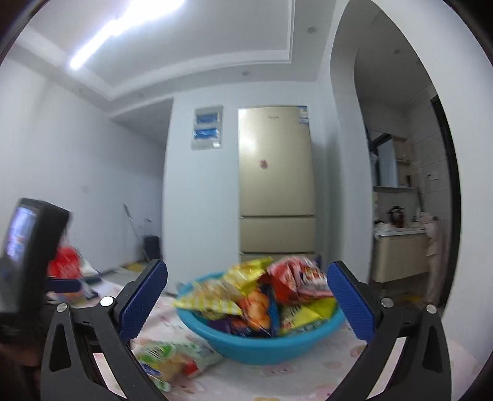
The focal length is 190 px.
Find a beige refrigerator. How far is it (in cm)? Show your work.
Pixel: (278, 217)
Edge pixels: (240, 184), (313, 183)
Size in the image = √((313 − 240)² + (184 − 183)²) = 73 px
Physical size ≈ 50.4 cm
Depth = focal length × physical size ÷ size in the image = 190 × 50.4 ÷ 73 = 131.2 cm
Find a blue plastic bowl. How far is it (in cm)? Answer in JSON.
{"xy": [225, 344], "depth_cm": 19.8}
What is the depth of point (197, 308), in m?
0.269
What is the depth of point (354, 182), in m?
1.247
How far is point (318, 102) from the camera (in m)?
1.734
